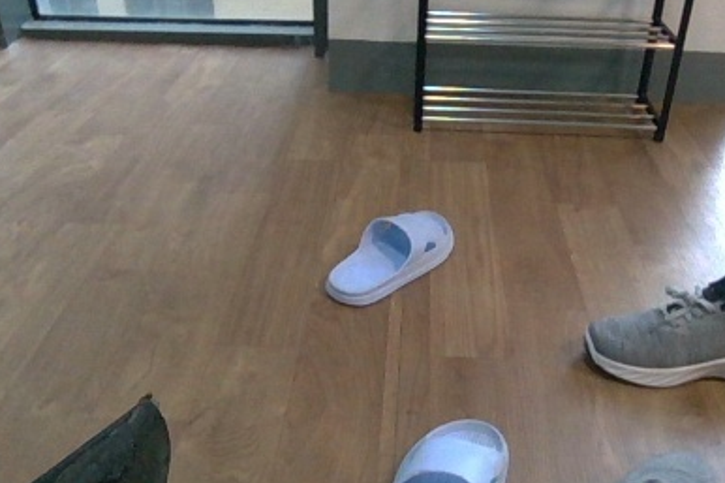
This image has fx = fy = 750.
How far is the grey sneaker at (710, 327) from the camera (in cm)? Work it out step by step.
Real size ≈ 10.8 cm
Endpoints: (709, 376), (711, 282)
Size in pixels = √((711 − 709)² + (376 − 282)²) = 94 px
Distance = focal length × real size / size in pixels = 750 × 10.8 / 94 = 86.2 cm
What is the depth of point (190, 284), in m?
1.029
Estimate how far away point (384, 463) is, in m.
0.761
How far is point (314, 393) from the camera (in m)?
0.845
